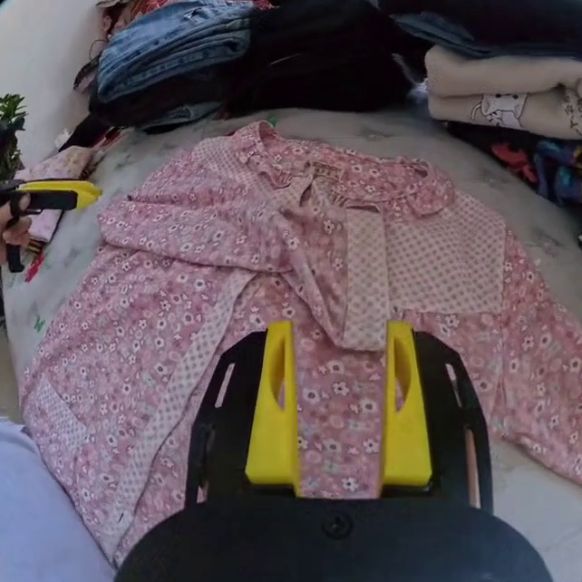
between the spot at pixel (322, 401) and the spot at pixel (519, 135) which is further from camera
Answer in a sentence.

The spot at pixel (519, 135) is the farther one.

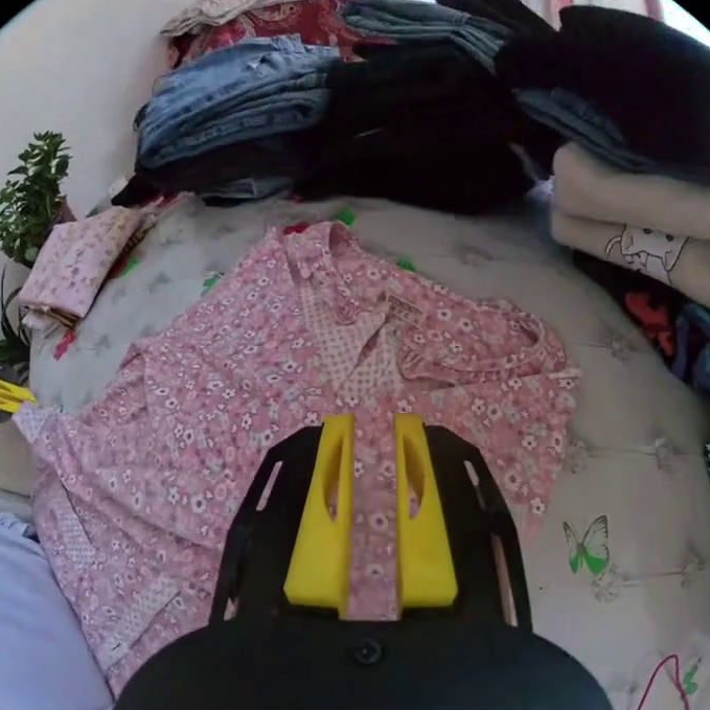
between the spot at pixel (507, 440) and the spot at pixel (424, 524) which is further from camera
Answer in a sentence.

The spot at pixel (507, 440) is the farther one.

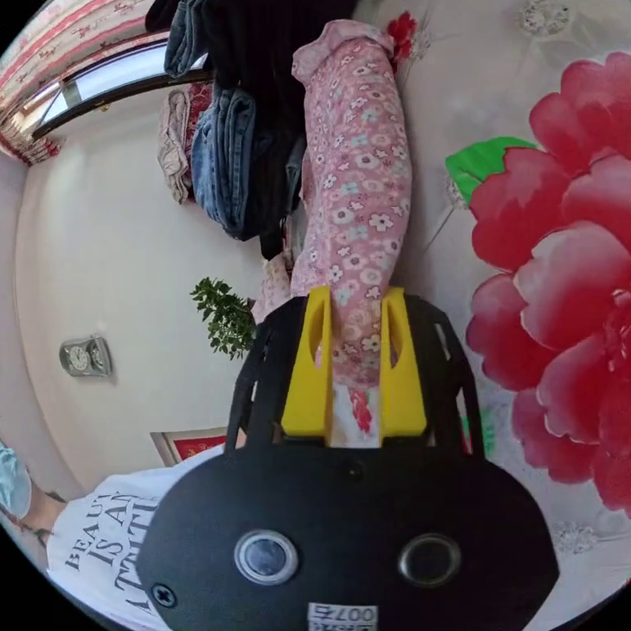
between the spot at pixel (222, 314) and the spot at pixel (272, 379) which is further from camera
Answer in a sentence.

The spot at pixel (222, 314) is the farther one.

